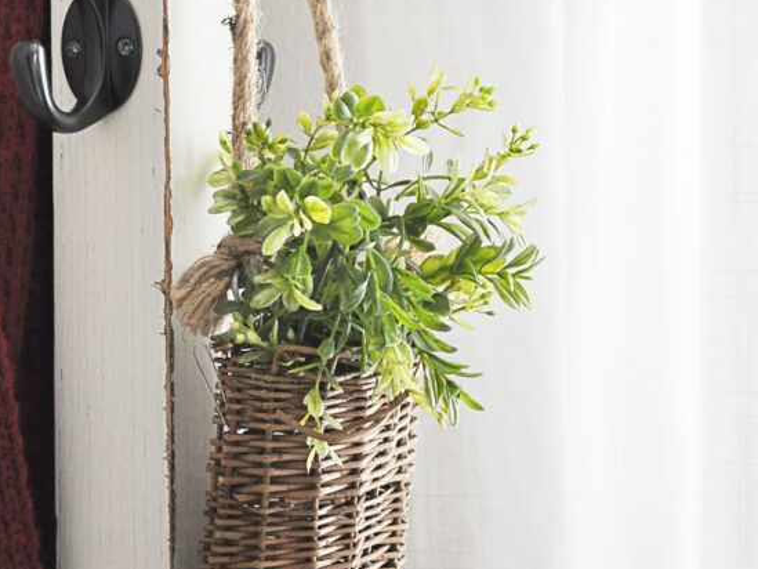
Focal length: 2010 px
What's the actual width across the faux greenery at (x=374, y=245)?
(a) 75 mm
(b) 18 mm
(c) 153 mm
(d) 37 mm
(c)
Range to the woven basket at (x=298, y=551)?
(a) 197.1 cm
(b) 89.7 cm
(b)
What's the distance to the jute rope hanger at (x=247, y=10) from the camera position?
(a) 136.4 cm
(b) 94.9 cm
(b)
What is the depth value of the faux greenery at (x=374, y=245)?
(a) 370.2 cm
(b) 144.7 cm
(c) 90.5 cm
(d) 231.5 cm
(c)
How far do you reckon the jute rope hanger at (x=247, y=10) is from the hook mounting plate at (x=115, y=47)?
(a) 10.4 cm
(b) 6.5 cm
(b)
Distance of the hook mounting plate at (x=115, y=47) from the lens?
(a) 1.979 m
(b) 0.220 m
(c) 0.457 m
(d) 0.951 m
(d)
